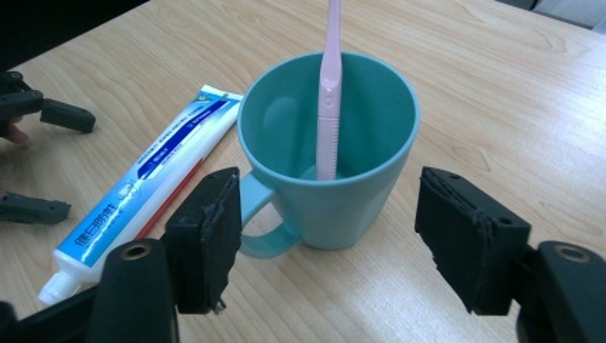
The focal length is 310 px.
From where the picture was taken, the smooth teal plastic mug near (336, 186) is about 0.127 metres away.
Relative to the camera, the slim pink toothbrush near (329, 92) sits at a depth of 0.169 metres.
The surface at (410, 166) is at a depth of 0.244 metres.
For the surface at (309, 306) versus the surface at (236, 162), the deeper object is the surface at (236, 162).
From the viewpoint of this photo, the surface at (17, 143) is 0.289 metres away.
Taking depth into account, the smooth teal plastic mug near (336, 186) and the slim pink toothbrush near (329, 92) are 0.065 metres apart.
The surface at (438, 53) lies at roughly 0.313 metres from the camera.
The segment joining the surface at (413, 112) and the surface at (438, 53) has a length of 0.207 metres.
